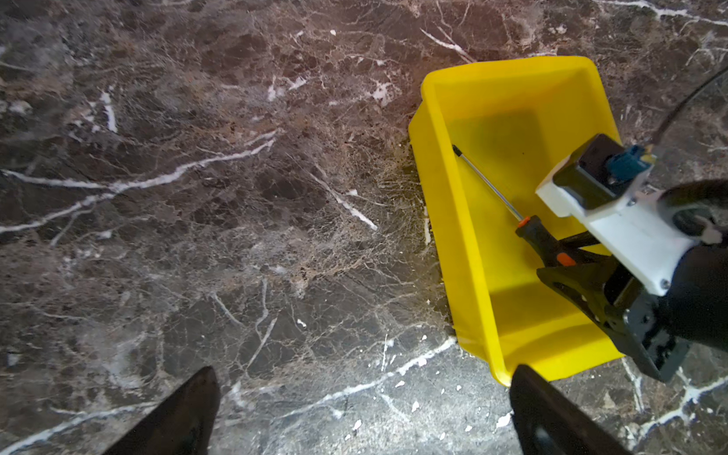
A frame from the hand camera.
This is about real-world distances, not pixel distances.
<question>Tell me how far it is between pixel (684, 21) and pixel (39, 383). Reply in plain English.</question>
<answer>Somewhere around 83.1 cm.</answer>
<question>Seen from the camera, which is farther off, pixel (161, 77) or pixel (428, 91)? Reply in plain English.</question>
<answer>Pixel (161, 77) is the farther one.</answer>
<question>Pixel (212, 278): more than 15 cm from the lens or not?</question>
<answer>yes</answer>
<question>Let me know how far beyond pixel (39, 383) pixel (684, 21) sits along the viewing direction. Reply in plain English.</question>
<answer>17.7 cm.</answer>
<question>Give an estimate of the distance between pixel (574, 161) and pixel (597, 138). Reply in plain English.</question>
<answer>Approximately 2.1 cm.</answer>
